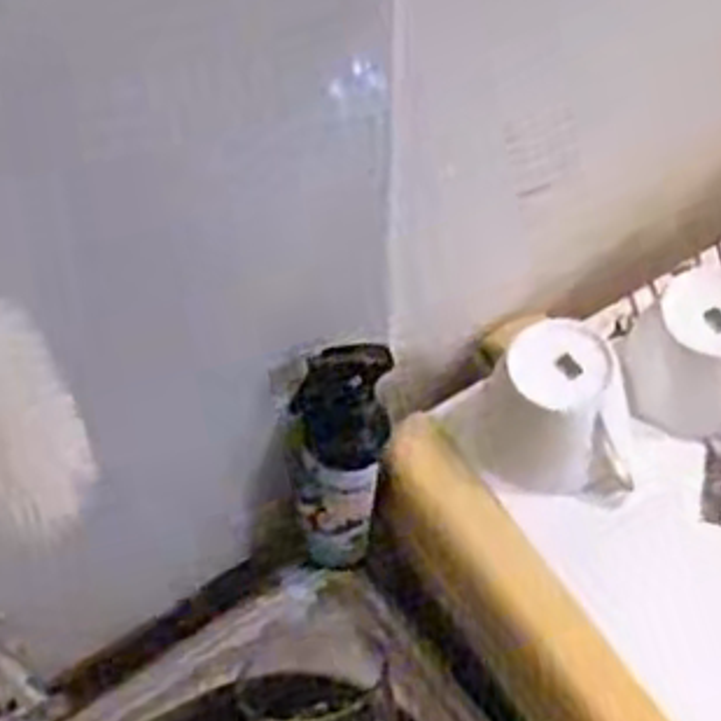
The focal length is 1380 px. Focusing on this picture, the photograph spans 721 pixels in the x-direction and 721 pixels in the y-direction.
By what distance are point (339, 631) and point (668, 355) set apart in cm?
24.7

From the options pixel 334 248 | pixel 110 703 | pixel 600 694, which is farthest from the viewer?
pixel 334 248

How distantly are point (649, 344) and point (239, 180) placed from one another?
0.315m

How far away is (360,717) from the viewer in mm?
791

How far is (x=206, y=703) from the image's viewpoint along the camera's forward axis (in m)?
0.795

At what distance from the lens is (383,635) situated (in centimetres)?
80.4

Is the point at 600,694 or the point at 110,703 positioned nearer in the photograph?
the point at 600,694

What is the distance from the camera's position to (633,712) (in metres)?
0.709

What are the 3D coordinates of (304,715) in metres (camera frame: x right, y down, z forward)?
(-0.033, 0.206, 0.795)

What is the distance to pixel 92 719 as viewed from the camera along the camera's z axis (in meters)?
0.796

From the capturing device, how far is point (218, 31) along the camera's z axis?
2.971 ft

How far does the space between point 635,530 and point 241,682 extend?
0.799 feet

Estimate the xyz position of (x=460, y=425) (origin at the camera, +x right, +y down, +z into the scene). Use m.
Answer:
(0.057, 0.038, 0.789)

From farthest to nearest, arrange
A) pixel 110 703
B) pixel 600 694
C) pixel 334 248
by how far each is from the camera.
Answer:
pixel 334 248 → pixel 110 703 → pixel 600 694

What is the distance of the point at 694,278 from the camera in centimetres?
78.2

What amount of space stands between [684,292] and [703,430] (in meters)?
0.079

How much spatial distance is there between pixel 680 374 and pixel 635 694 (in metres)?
0.182

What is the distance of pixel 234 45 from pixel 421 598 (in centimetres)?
37.6

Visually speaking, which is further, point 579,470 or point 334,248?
point 334,248

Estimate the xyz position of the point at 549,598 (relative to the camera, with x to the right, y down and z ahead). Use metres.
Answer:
(0.102, 0.129, 0.745)

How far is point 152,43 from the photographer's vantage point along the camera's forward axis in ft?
3.005

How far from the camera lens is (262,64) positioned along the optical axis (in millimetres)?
908

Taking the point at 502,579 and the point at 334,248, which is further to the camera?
the point at 334,248
